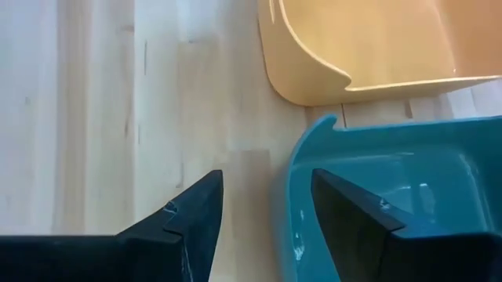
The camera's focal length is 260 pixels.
Q: Tell me how far the end effector's fingertips are from the yellow bin at (354, 50).
A: roughly 24.9cm
Q: is the gripper right of the teal plastic bin at (426, 164)
Answer yes or no.
A: no
Q: How far must the end effector move forward until its tips are level with the teal plastic bin at (426, 164)?
A: roughly 15.3cm
